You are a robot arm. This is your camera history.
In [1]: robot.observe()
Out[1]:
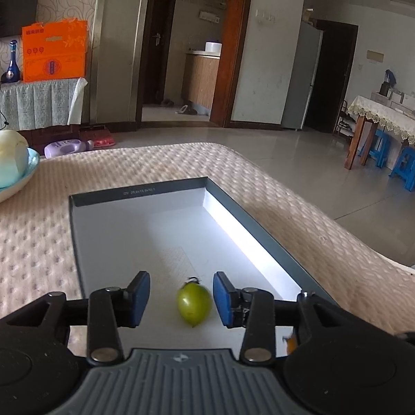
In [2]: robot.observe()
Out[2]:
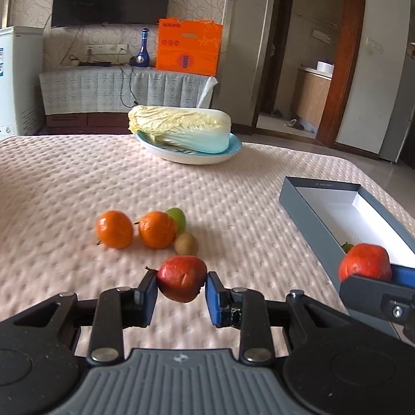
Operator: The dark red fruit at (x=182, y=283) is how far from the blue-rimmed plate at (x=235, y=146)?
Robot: 0.394 m
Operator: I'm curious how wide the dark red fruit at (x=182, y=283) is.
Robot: 0.027 m
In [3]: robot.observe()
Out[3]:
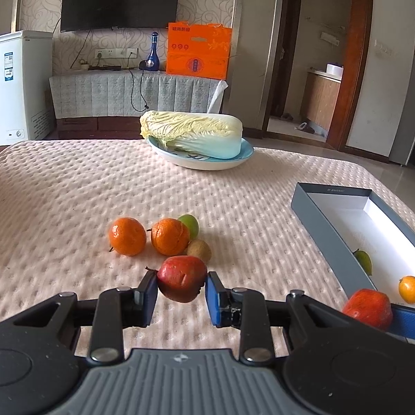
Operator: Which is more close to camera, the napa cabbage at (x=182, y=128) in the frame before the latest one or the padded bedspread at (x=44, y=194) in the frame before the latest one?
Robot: The padded bedspread
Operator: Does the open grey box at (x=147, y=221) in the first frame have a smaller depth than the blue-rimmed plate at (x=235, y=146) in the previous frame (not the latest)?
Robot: Yes
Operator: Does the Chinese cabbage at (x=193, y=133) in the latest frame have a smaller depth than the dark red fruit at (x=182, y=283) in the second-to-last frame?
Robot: No
